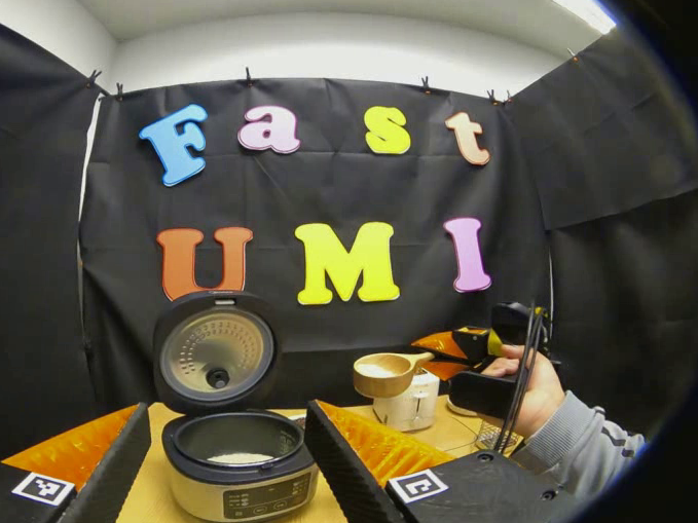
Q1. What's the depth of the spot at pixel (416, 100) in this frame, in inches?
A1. Maybe 47.9 inches.

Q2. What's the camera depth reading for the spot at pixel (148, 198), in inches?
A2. 35.2 inches from the camera.

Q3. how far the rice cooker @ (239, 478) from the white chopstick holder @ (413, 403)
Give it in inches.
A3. The distance is about 18.3 inches.

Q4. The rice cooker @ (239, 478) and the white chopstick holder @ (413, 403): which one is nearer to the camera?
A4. Should be the rice cooker.

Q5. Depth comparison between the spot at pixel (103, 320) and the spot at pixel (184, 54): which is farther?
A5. The spot at pixel (184, 54) is farther.

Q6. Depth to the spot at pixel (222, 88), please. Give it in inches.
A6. Approximately 40.5 inches.

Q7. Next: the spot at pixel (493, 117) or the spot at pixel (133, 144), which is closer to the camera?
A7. Looks like the spot at pixel (133, 144).

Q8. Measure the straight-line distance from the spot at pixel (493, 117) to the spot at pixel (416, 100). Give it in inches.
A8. Best guess: 15.6 inches.

